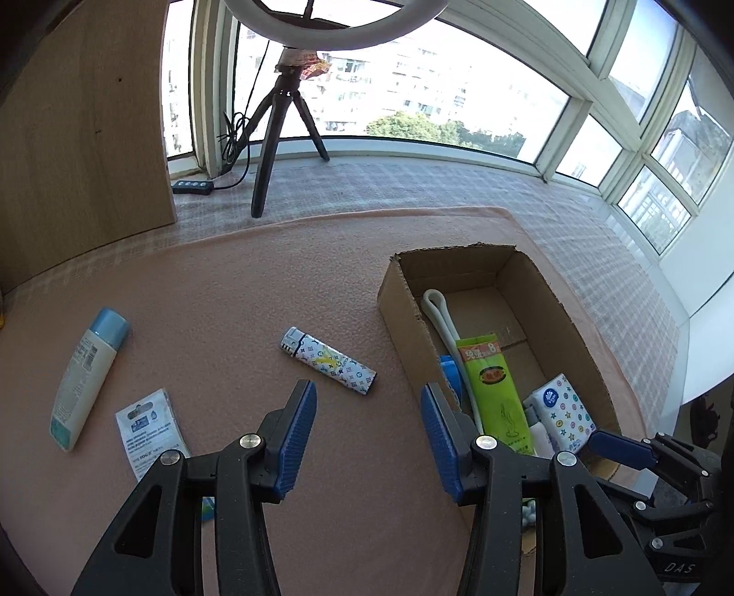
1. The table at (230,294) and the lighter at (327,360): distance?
~0.119 m
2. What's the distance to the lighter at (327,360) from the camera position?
~0.225 m
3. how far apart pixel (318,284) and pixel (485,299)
~0.189 m
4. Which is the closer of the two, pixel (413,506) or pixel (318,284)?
Pixel (413,506)
